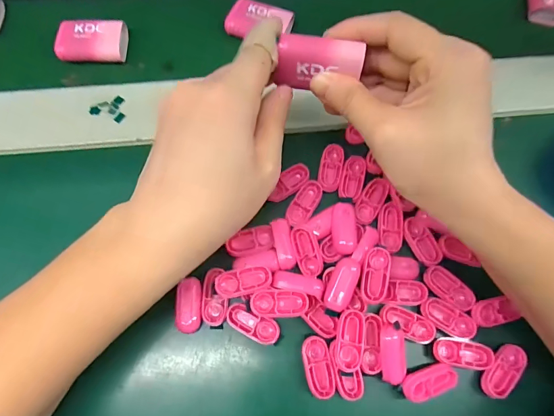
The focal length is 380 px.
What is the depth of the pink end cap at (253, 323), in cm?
23.2
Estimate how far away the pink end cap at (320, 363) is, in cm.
22.3
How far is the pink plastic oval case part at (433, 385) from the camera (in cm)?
22.0
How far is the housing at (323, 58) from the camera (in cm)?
21.3
